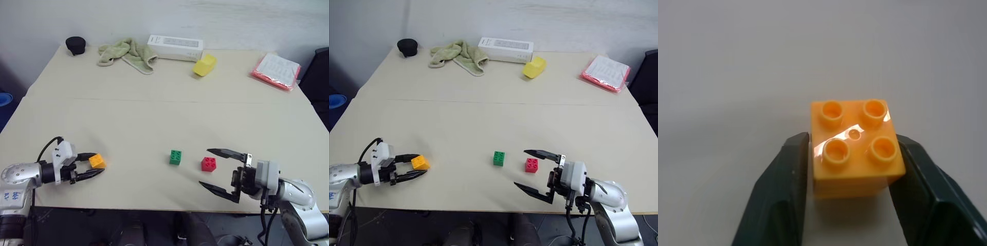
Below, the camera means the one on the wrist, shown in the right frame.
The orange cube at (853, 148) is at a depth of 7.6 cm.
Relative to the camera, the surface at (878, 190) sits at a depth of 8.6 cm.
The straight-line distance between the orange cube at (853, 148) and the surface at (878, 190) is 2.4 cm.
A straight line from the surface at (805, 178) to the surface at (827, 205) would be 1.7 cm long.
The surface at (919, 185) has a depth from the camera of 6.4 cm.
